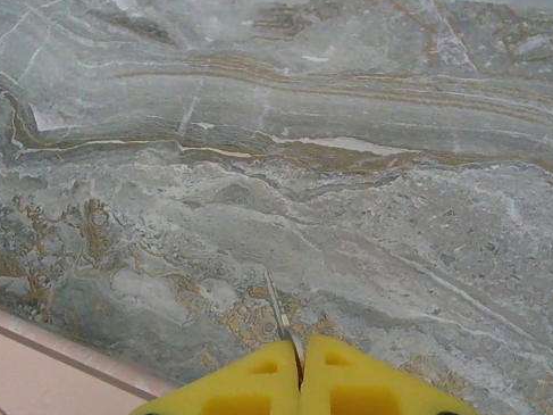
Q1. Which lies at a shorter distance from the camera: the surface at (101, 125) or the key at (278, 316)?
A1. the key at (278, 316)

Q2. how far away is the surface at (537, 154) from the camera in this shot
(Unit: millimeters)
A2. 204 millimeters

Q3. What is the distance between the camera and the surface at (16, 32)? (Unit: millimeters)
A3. 272 millimeters

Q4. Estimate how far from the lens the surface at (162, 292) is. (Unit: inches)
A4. 7.7 inches

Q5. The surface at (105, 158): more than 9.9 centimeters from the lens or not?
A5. yes

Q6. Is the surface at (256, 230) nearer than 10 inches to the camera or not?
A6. yes

